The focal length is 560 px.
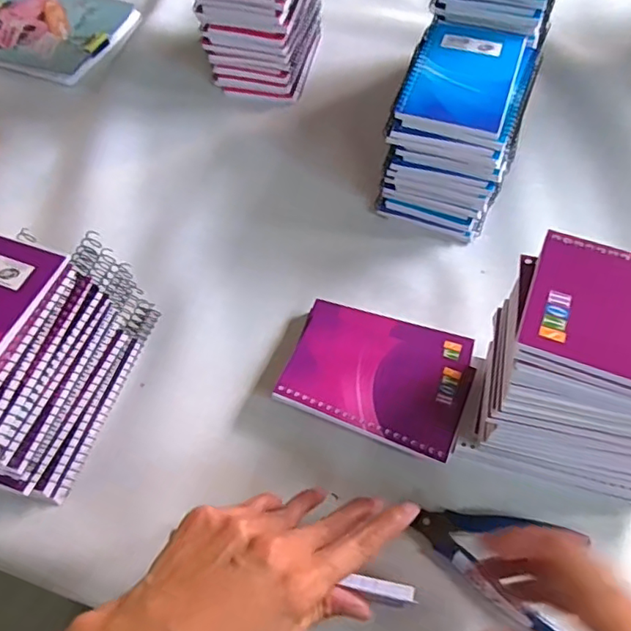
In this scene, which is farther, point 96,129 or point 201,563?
point 96,129

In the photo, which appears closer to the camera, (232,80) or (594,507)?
(594,507)

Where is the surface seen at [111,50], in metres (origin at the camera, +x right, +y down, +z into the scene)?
(-0.243, -0.316, 0.673)

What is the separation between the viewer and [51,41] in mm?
678

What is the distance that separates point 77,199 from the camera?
0.544 m

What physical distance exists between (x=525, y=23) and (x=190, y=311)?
1.250 feet

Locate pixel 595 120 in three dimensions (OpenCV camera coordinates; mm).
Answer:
(299, -208, 598)

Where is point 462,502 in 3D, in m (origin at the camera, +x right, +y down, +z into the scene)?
(0.100, 0.128, 0.381)

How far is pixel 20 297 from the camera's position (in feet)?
1.120

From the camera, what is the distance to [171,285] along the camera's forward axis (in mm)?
488

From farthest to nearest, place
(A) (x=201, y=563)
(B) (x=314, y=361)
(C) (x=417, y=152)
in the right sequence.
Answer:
(C) (x=417, y=152) > (B) (x=314, y=361) > (A) (x=201, y=563)

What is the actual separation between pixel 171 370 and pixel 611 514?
338 mm

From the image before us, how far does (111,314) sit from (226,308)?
98mm

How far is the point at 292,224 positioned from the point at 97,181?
0.205 m

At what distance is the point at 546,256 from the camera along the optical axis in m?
0.316

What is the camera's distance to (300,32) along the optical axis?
0.605 metres

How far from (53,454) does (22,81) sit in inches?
18.14

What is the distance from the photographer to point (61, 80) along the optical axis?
2.119ft

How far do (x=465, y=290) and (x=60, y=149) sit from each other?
43.0cm

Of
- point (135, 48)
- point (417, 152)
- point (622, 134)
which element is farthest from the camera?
point (135, 48)

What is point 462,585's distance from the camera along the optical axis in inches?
14.24

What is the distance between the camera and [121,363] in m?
0.431

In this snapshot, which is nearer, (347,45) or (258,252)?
(258,252)
